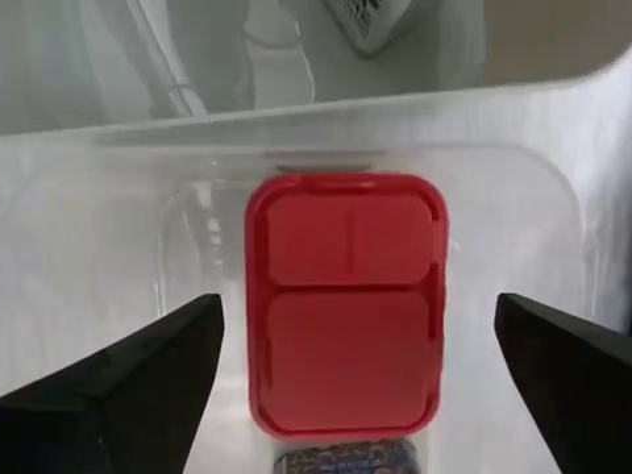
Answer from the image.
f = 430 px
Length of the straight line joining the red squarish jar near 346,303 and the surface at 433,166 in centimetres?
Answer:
10.4 cm
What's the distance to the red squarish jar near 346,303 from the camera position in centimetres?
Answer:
9.8 cm
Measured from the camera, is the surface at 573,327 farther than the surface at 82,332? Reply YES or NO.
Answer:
NO
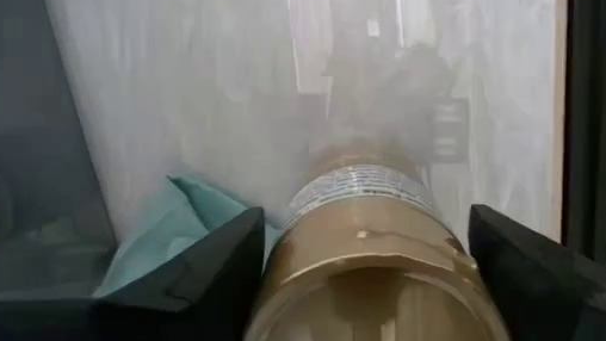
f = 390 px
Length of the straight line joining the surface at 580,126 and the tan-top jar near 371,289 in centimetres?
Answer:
16.1 cm
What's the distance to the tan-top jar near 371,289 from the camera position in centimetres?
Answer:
7.9 cm
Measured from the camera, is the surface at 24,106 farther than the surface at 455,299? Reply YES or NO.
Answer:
YES
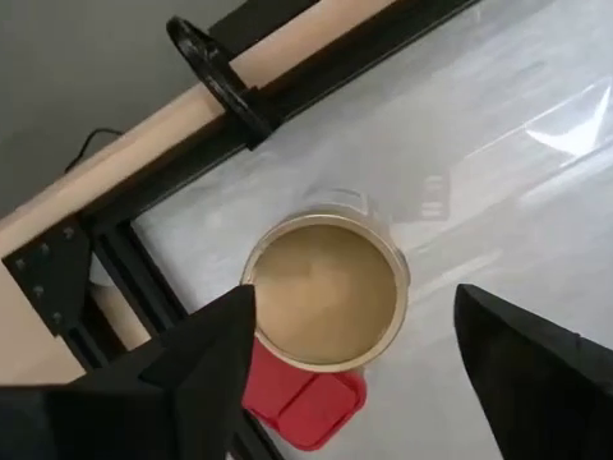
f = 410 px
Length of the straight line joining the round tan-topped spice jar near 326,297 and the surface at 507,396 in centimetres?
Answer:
7.7 cm
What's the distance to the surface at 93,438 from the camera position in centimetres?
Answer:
4.1 cm
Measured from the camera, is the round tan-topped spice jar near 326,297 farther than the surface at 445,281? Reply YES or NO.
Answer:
NO
